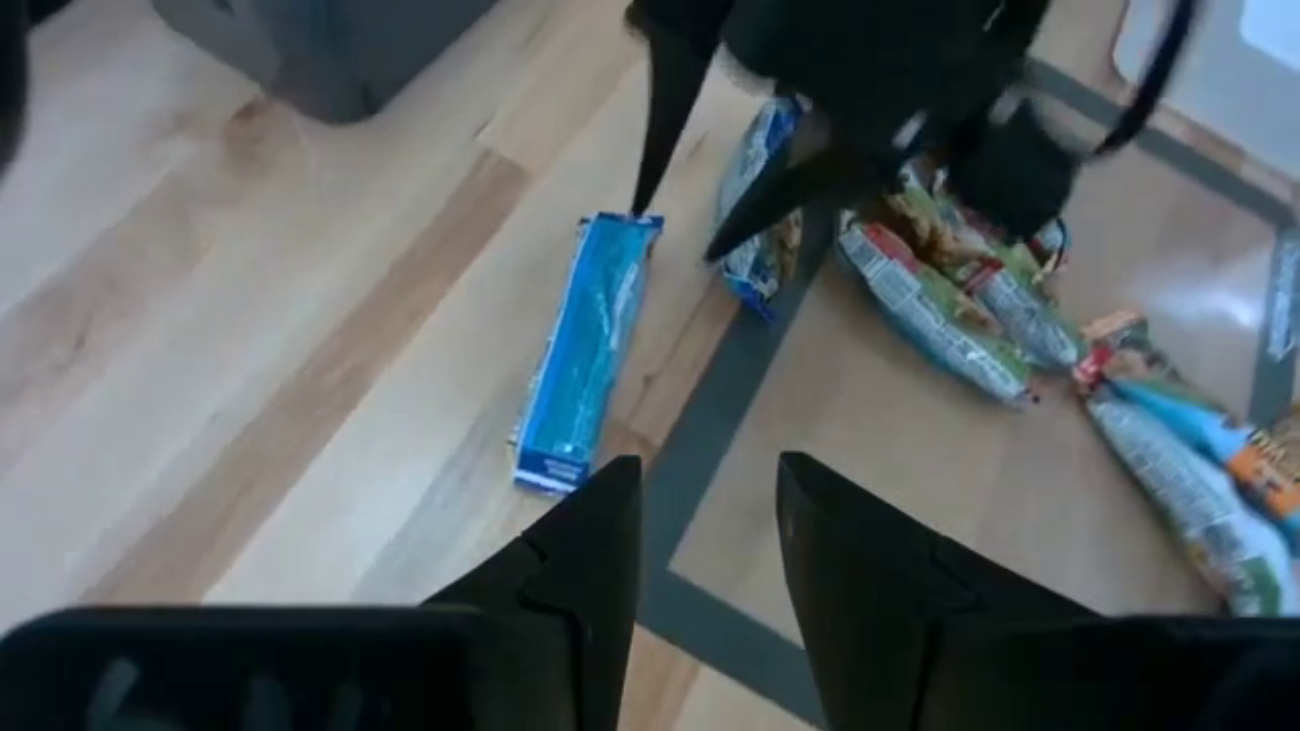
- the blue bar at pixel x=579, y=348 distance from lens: 27.5 cm
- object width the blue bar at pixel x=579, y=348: 3.3 cm
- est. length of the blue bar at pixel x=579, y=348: 12.8 cm
